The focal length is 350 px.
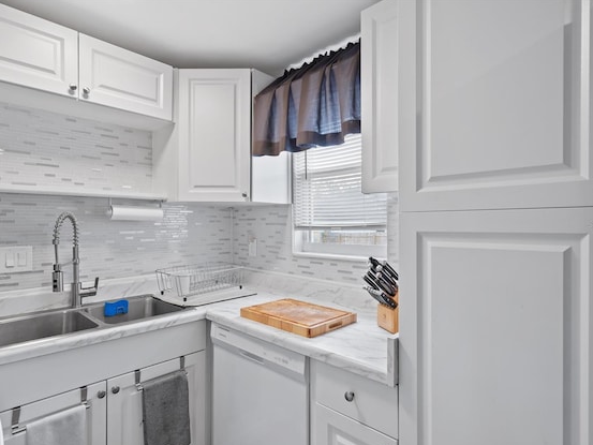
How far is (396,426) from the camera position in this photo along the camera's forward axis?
1137 millimetres

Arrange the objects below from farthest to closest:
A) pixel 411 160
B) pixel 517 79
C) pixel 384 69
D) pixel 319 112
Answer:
pixel 319 112 > pixel 384 69 > pixel 411 160 > pixel 517 79

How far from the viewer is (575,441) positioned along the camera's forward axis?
0.83 m

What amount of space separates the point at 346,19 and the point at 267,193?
1010 mm

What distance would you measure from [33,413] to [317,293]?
1417 mm

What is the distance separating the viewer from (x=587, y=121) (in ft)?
2.68

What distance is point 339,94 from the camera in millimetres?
1703

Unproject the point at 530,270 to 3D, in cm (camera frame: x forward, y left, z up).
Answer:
(89, -58, -12)

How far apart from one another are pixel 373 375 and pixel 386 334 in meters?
0.38

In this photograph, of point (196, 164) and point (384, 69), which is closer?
point (384, 69)

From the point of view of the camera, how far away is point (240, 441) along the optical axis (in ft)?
5.40

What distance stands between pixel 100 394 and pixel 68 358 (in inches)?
8.6

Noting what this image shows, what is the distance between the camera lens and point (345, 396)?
125 centimetres

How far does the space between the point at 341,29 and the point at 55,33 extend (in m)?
1.36

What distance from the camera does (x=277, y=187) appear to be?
87.7 inches

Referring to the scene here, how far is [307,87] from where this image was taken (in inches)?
72.1

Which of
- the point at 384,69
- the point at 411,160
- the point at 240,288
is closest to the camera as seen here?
the point at 411,160

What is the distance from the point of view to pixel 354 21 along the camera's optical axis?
5.69 feet

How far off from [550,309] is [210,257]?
212 centimetres

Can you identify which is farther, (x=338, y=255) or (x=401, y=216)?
(x=338, y=255)

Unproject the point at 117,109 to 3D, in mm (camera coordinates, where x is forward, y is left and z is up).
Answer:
(1826, 949, 595)

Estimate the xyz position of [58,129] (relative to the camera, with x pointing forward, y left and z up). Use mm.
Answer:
(1891, 1315, 514)

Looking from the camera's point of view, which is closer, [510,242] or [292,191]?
[510,242]
